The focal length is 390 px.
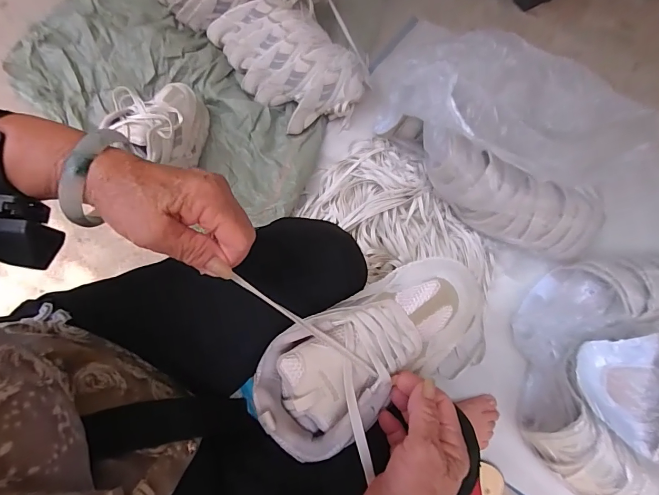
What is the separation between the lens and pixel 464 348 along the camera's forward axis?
2.474ft

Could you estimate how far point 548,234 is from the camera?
2.316ft

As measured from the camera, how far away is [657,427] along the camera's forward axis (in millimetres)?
571

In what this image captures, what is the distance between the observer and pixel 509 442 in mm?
718

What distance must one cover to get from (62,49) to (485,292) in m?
1.077

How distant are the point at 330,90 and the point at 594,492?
845 millimetres

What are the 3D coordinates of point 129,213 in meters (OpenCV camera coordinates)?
(-0.119, -0.020, 0.238)

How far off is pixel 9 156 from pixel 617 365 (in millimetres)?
782

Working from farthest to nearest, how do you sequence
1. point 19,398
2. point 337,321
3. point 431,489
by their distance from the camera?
point 337,321
point 431,489
point 19,398

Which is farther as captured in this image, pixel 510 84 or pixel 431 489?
pixel 510 84

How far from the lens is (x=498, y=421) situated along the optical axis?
73.2cm

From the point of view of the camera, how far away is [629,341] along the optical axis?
0.599m

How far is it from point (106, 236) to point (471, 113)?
76.5 centimetres

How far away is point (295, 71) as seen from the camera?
2.692ft

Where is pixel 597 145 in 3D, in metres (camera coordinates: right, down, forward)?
(0.464, -0.177, 0.671)

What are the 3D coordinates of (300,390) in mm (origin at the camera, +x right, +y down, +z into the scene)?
(-23, 113, 309)

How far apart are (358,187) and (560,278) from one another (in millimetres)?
448

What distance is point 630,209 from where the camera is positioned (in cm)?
89.3

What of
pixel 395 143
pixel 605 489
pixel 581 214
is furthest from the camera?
pixel 395 143

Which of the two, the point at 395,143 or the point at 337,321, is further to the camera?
the point at 395,143

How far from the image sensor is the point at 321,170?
86.3 cm

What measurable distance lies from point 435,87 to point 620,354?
50.8cm

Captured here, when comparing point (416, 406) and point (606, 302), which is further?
point (606, 302)
